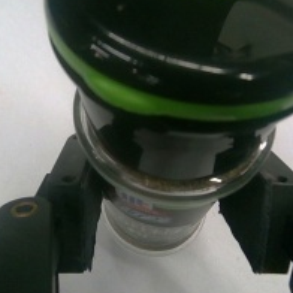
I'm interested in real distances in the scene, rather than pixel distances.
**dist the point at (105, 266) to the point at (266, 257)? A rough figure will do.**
Approximately 8 centimetres

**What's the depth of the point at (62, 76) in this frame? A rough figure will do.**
Approximately 19 centimetres

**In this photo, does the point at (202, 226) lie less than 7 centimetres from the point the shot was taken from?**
No

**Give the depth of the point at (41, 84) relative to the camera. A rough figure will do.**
Approximately 18 centimetres

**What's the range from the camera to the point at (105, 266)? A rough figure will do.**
Approximately 14 centimetres

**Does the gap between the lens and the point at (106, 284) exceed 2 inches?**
Yes

